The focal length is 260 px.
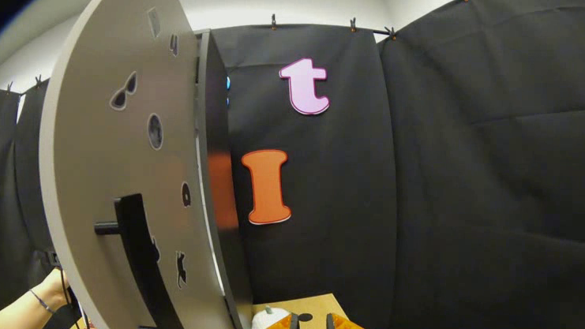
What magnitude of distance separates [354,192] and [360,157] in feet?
0.542

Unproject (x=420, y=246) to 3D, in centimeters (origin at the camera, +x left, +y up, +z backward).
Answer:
(-50.3, -35.3, -84.3)

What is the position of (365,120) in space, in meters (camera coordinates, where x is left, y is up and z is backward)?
(-0.299, 0.217, -1.010)

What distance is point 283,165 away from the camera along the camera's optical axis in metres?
0.953

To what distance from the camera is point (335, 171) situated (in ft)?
3.192

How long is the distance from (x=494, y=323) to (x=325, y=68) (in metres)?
1.268

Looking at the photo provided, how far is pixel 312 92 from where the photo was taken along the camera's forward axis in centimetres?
99.3

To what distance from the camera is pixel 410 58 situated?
37.08 inches

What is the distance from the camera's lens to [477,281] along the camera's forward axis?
54.8cm

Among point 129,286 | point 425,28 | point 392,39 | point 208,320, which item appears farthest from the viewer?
point 392,39

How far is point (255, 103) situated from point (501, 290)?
1128 millimetres

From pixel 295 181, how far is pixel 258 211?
189mm

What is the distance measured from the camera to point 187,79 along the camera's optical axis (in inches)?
15.55

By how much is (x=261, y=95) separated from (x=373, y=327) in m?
1.295

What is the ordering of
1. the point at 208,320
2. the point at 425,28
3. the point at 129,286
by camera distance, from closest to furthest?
the point at 129,286, the point at 208,320, the point at 425,28

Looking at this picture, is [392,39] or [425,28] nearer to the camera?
[425,28]

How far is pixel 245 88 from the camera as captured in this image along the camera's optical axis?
0.954m

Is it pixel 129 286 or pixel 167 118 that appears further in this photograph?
pixel 167 118

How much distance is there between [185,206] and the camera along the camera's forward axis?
33.9 centimetres

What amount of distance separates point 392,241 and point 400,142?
48.8 cm

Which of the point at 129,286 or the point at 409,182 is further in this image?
the point at 409,182

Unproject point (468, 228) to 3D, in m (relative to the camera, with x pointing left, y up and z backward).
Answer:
(-0.565, -0.212, -0.636)

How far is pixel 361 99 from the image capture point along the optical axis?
3.353 feet
